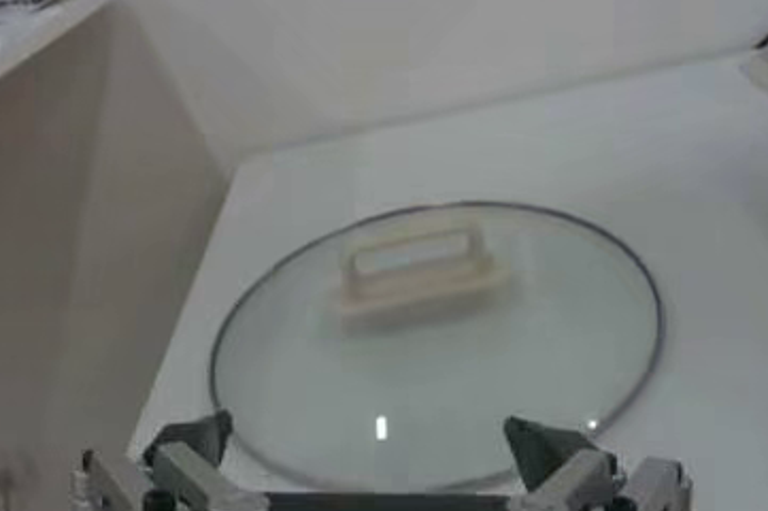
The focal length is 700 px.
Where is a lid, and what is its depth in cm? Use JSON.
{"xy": [456, 318], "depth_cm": 44.5}
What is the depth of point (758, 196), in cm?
47.8
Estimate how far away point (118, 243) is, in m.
0.840
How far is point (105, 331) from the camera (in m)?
0.912
